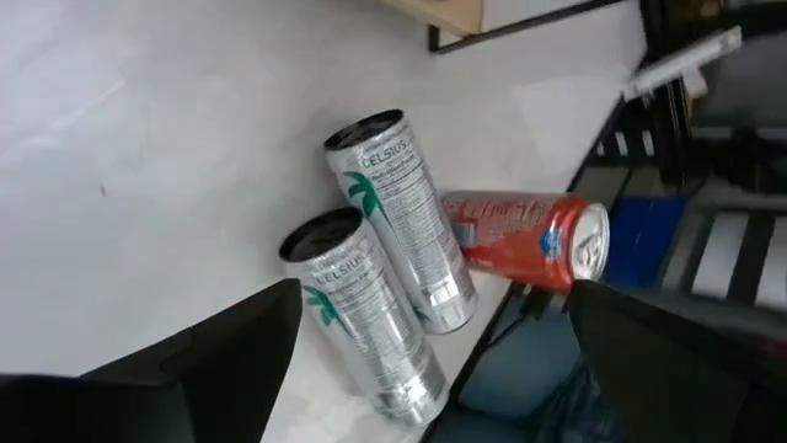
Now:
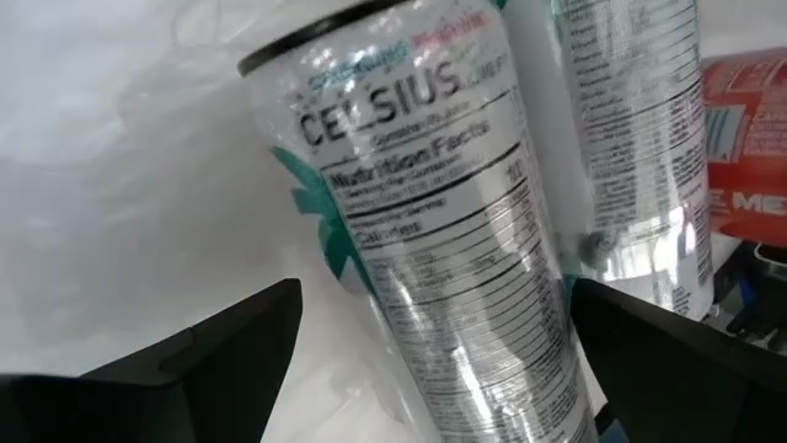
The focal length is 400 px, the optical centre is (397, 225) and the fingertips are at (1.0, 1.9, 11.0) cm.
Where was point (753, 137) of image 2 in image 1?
[477, 237]
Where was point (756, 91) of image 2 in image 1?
[477, 218]
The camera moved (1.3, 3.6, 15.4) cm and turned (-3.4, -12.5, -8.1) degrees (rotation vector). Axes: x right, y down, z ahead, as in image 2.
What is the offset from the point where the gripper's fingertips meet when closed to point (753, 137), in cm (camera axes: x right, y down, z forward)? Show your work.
In image 1: (477, 237)
Lens distortion: small
With the camera's turn undone = (477, 237) rotated by (3.4, 12.5, 8.1) degrees = (572, 232)
Shift in x = 572 − 753 = -181 px
Pixels from centre = 572 − 397 = 175 px
Depth = (focal length × move right − pixels from centre × move ahead) ÷ shift = (400 × 1.3 − 175 × 15.4) ÷ (-181) = (520 − 2695) ÷ (-181) = -2175 ÷ (-181) = 12.0 cm
Right of the camera = (x − centre x) × depth ÷ focal length = (753 − 397) × 12.0 ÷ 400 = 10.7 cm
Down from the camera = (y − centre y) × depth ÷ focal length = (137 − 225) × 12.0 ÷ 400 = -2.6 cm
From the fingertips = (right, down, depth) − fingertips = (10.7, -2.6, 12.0) − (1.0, 1.9, 11.0) = (9.7, -4.5, 1.0) cm
Between the fingers? no
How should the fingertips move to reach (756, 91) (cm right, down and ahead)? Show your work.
In image 1: (477, 218)
Lens distortion: small
With the camera's turn undone = (477, 218) rotated by (3.4, 12.5, 8.1) degrees = (575, 212)
Shift in x = 575 − 756 = -181 px
Pixels from centre = 575 − 397 = 178 px
Depth = (focal length × move right − pixels from centre × move ahead) ÷ shift = (400 × 1.3 − 178 × 15.4) ÷ (-181) = (520 − 2741.2) ÷ (-181) = -2221.2 ÷ (-181) = 12.3 cm
Right of the camera ≈ 11.2 cm
Down from the camera ≈ -4.2 cm
From the fingertips = (right, down, depth) − fingertips = (11.2, -4.2, 12.3) − (1.0, 1.9, 11.0) = (10.2, -6.1, 1.3) cm
Between the fingers? no
